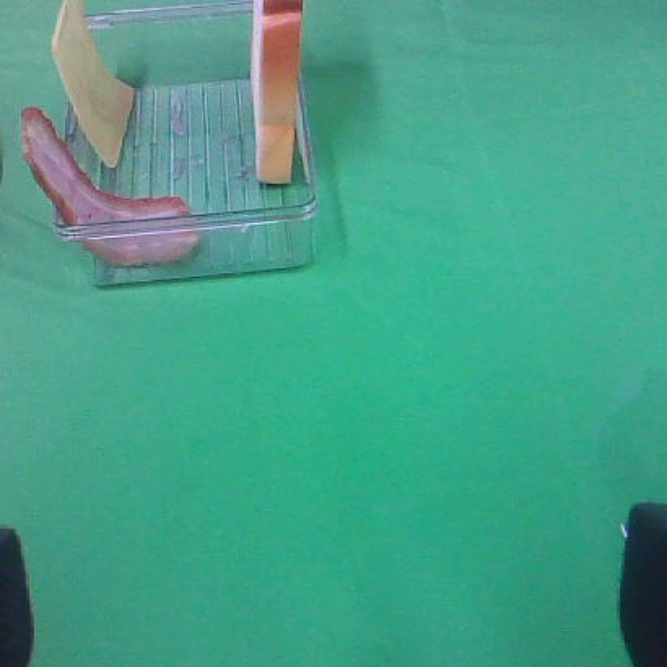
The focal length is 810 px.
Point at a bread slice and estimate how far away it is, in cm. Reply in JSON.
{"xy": [270, 121], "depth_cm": 44.3}
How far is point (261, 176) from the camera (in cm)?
47.2
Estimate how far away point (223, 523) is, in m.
0.36
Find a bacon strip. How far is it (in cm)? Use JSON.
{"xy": [82, 204], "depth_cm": 42.0}
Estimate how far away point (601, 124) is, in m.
0.51
